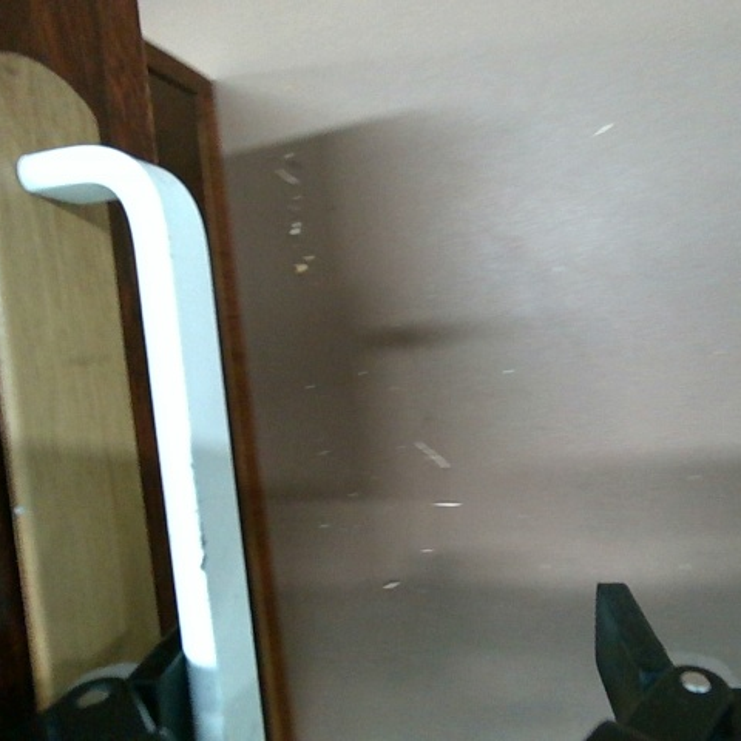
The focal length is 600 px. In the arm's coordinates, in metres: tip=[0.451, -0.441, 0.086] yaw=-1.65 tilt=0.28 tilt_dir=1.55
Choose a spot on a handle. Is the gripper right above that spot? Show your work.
Handle: at (88, 173)
Going straight down, the gripper lands at: (499, 500)
Gap right in the picture ≈ -0.049 m
Gap up in the picture ≈ 0.107 m
Picture right, in the arm's axes = (cos(yaw), sin(yaw)) = (cos(-1.65), sin(-1.65)) = (-0.079, -0.997)
Picture up, in the arm's axes = (-sin(yaw), cos(yaw)) = (0.997, -0.079)
Move = gap right · picture right + gap up · picture up = -0.049 · (-0.079, -0.997) + 0.107 · (0.997, -0.079) = (0.111, 0.040) m
New position = tip + move = (0.451, -0.441) + (0.111, 0.040) = (0.562, -0.401) m
Distance to move = √(0.111² + 0.040²) = 0.118 m
Lined up (within 0.02 m)? 0.118 ≥ 0.02, so no
